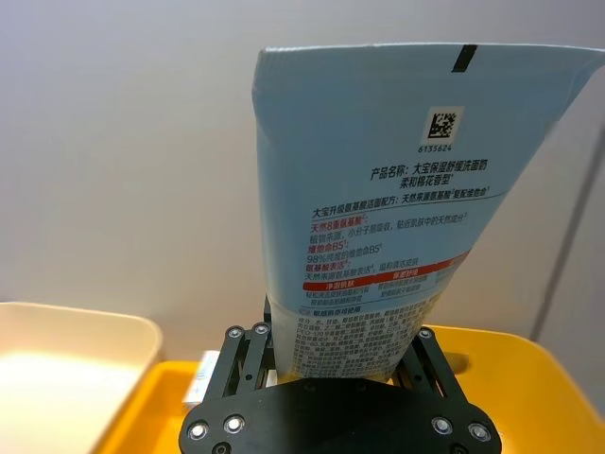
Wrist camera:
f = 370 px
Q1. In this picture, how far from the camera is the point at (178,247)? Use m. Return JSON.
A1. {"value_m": 0.387}

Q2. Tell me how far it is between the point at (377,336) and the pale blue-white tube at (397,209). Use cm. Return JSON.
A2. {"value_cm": 4.6}

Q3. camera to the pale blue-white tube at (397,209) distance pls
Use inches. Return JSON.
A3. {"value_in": 3.1}

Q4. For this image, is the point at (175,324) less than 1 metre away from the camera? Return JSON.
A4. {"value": true}

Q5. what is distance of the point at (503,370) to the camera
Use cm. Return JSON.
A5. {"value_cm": 38.0}

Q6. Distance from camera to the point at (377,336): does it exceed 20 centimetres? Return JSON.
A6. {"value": false}

